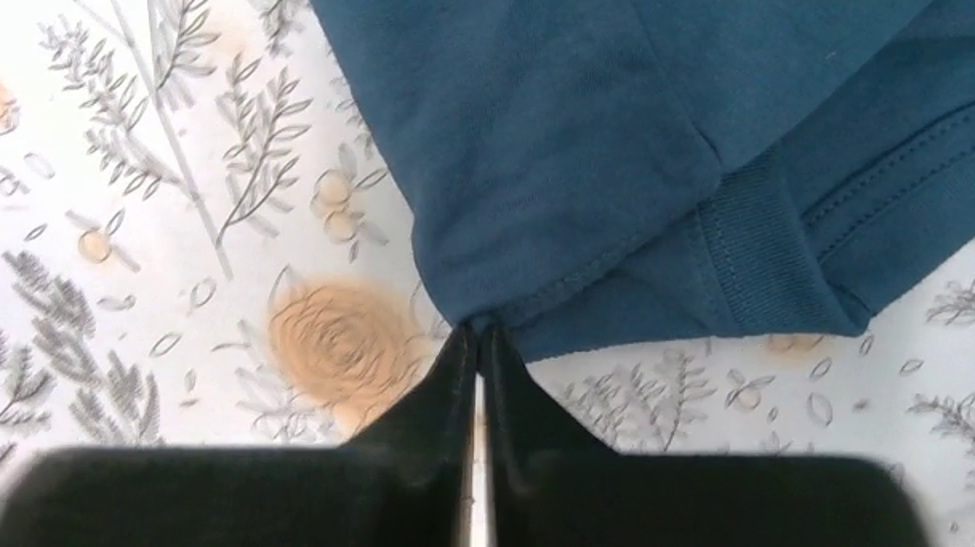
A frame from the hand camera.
What's the along-axis gap between the gripper tips and the dark teal t-shirt seen at 673,104? -> 2.2cm
The dark teal t-shirt seen at 673,104 right of the gripper? Reply YES or NO. -> YES
